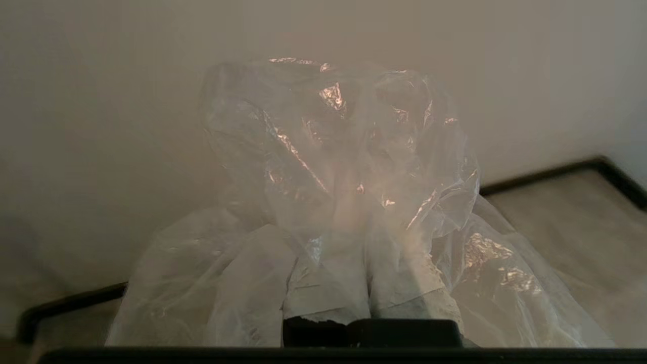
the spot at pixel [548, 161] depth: 91.4 centimeters
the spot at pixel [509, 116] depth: 72.9 centimeters
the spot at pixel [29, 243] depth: 62.1 centimeters
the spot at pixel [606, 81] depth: 73.5 centimeters
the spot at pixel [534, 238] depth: 84.4 centimeters
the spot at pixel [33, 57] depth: 40.6 centimeters
